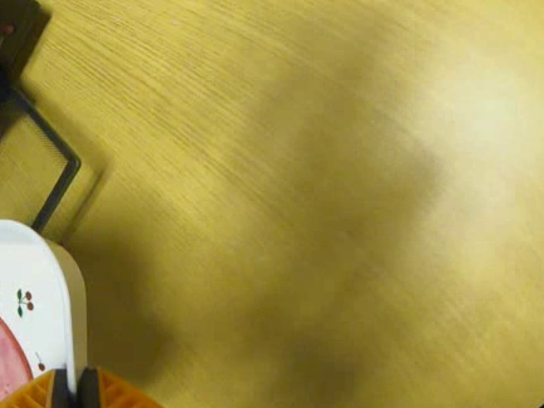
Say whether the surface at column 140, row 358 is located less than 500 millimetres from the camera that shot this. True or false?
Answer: True.
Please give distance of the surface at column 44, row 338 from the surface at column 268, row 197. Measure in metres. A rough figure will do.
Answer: 0.15
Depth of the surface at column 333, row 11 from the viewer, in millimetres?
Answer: 219
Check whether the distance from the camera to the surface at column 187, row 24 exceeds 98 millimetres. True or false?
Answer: True.
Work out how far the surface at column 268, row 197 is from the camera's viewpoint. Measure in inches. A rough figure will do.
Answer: 10
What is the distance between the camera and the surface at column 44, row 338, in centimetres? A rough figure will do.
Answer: 14
